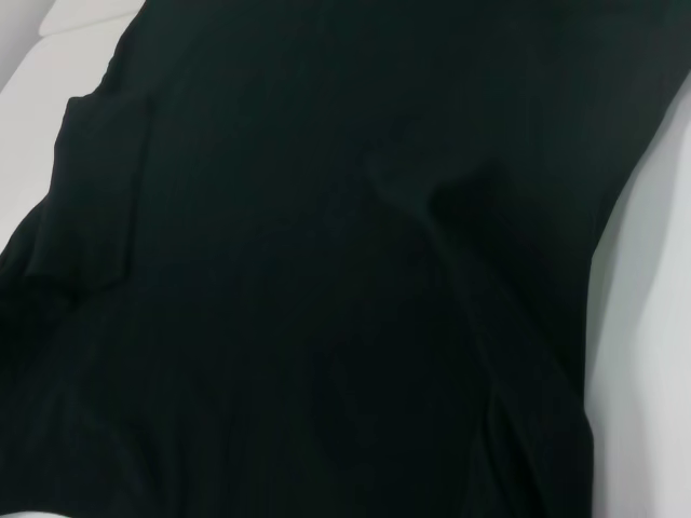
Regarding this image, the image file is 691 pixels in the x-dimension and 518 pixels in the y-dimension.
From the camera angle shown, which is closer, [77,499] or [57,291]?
[77,499]

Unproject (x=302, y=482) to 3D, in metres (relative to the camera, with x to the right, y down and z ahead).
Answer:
(-0.020, 0.090, 0.266)

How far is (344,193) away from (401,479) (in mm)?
149

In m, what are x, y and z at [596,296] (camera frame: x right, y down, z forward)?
(0.087, 0.013, 0.236)

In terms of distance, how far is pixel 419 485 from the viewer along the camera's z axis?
0.238m

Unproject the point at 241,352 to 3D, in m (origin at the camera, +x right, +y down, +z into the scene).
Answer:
(-0.054, 0.045, 0.321)

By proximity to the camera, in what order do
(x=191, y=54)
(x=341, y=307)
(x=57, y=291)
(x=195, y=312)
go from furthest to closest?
(x=191, y=54), (x=57, y=291), (x=195, y=312), (x=341, y=307)

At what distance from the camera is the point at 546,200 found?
10.37 inches

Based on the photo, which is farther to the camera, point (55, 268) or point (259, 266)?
point (55, 268)

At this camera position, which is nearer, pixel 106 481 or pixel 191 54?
pixel 106 481

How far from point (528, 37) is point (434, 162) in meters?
0.076

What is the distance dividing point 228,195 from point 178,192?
1.94 inches

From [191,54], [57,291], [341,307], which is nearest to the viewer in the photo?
[341,307]

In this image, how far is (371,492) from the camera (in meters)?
0.247

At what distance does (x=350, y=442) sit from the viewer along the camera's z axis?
262 millimetres

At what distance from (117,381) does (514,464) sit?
23.2 centimetres

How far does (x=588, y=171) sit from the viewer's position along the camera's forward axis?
0.258 m

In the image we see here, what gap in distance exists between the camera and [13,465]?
377mm

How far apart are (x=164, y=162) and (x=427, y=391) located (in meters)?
0.279

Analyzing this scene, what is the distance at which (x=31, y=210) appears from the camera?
0.492 metres

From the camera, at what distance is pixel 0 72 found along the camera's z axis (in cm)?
79.3

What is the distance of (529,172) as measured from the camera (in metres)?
0.274

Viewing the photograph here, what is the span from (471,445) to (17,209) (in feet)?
1.537
